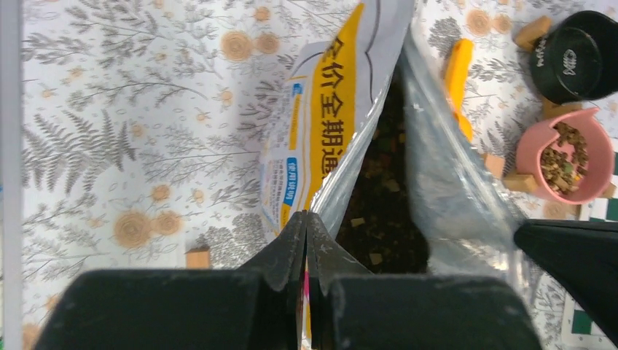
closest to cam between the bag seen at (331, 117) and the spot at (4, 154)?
bag seen at (331, 117)

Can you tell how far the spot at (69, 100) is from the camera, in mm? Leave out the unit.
371

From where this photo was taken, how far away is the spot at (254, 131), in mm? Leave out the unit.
409

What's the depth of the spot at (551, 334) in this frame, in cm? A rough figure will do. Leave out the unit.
49

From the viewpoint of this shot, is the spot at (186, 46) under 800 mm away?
yep

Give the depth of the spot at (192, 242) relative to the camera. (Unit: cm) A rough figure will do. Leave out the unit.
39

